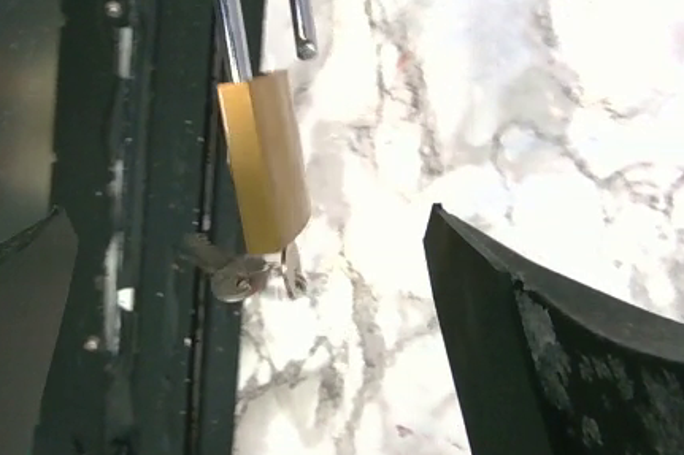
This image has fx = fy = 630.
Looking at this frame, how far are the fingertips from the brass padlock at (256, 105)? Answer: It's 0.031 meters.
